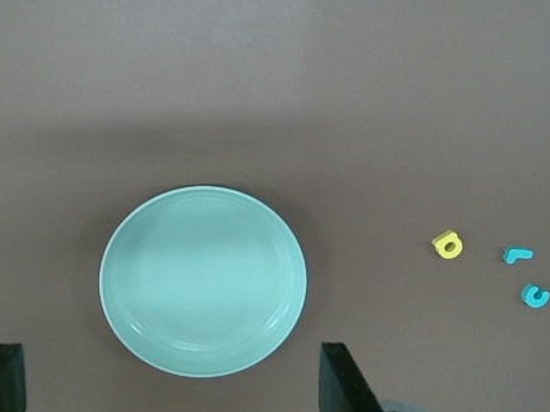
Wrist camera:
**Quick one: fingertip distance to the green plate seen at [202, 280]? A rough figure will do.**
The green plate seen at [202, 280] sits 0.34 metres from the gripper's fingertips.

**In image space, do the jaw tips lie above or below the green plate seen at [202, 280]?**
The jaw tips appear below the green plate seen at [202, 280] in the image.

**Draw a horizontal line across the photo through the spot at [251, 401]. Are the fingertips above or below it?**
The fingertips appear above the spot at [251, 401] in the photo.

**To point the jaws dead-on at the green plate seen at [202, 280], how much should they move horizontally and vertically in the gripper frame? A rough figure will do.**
The in-plane displacement from the gripper axis to the green plate seen at [202, 280] amounts to 0.01 metres to the right and 0.08 metres down.

